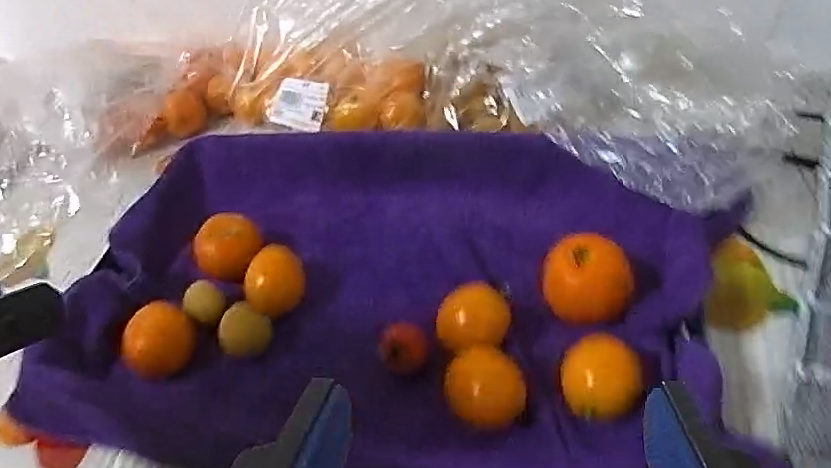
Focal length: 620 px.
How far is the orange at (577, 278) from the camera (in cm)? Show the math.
Actual size ~ 4.2 cm
Edges: (542, 278), (633, 278)
Size in the image = 633 - 542 = 91 px
Depth = focal length * actual size / size in the image = 620 * 4.2 / 91 = 28.6 cm
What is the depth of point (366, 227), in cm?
35.8
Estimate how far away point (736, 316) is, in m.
0.291
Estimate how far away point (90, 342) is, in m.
0.285
